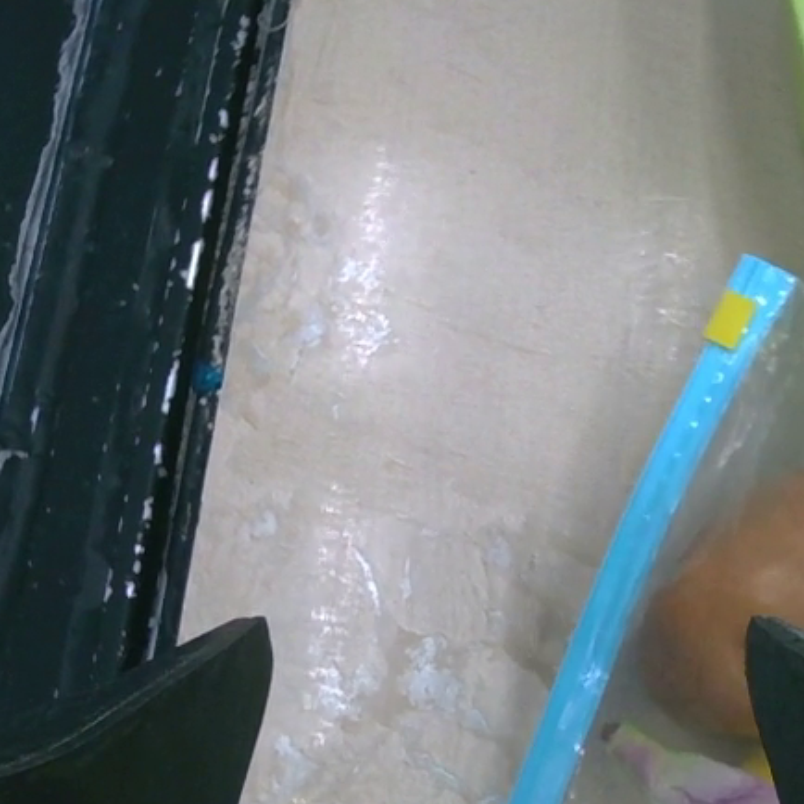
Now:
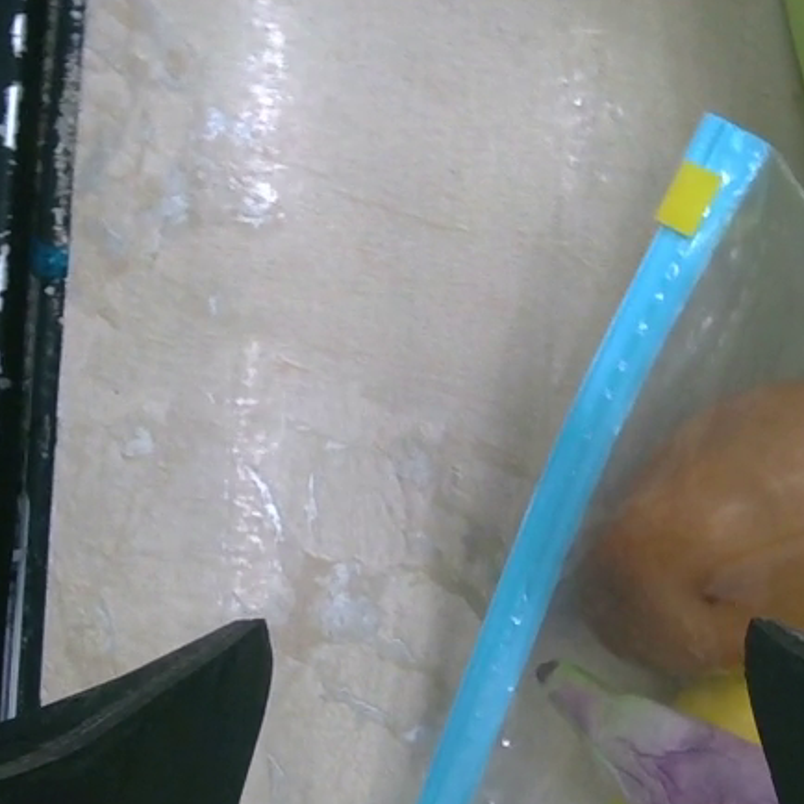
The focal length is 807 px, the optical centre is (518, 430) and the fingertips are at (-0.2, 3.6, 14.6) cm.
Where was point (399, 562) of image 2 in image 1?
[480, 638]
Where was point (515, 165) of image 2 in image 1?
[590, 302]
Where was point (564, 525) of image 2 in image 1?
[627, 592]
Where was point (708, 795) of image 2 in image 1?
out of view
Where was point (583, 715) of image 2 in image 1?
[643, 770]
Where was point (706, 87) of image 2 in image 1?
[750, 240]
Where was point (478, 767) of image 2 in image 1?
out of view
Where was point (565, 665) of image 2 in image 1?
[628, 726]
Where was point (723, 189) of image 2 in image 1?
[759, 312]
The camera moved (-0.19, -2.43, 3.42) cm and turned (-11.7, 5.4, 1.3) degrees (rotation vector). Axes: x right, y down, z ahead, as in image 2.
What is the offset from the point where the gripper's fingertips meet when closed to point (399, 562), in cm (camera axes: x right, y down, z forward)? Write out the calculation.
In image 1: (480, 638)
Lens distortion: small
Corrected for the turn = (480, 638) rotated by (11.7, -5.4, -1.3) degrees = (408, 471)
Disparity in y = 471 − 562 = -91 px
Pixels from centre = 471 − 430 = 41 px
Depth = (focal length × move down − pixels from centre × move ahead) / disparity = (807 × (-2.43) − 41 × 3.42) / (-91) = (-1961.01 − 140.22) / (-91) = -2101.23 / (-91) = 23.1 cm
Right of the camera = (x − centre x) × depth / focal length = (399 − 518) × 23.1 / 807 = -3.4 cm
Down from the camera = (y − centre y) × depth / focal length = (562 − 430) × 23.1 / 807 = 3.8 cm
From the fingertips = (right, down, depth) − fingertips = (-3.4, 3.8, 23.1) − (-0.2, 3.6, 14.6) = (-3.2, 0.2, 8.5) cm
Between the fingers? no
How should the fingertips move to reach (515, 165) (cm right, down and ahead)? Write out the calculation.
In image 1: (590, 302)
Lens distortion: small
Corrected for the turn = (590, 302) rotated by (11.7, -5.4, -1.3) degrees = (510, 125)
Disparity in y = 125 − 165 = -40 px
Pixels from centre = 125 − 430 = -305 px
Depth = (focal length × move down − pixels from centre × move ahead) / disparity = (807 × (-2.43) − (-305) × 3.42) / (-40) = (-1961.01 − (-1043.1)) / (-40) = -917.91 / (-40) = 22.9 cm
Right of the camera = (x − centre x) × depth / focal length = (515 − 518) × 22.9 / 807 = -0.1 cm
Down from the camera = (y − centre y) × depth / focal length = (165 − 430) × 22.9 / 807 = -7.5 cm
From the fingertips = (right, down, depth) − fingertips = (-0.1, -7.5, 22.9) − (-0.2, 3.6, 14.6) = (0.1, -11.1, 8.3) cm
Between the fingers? no
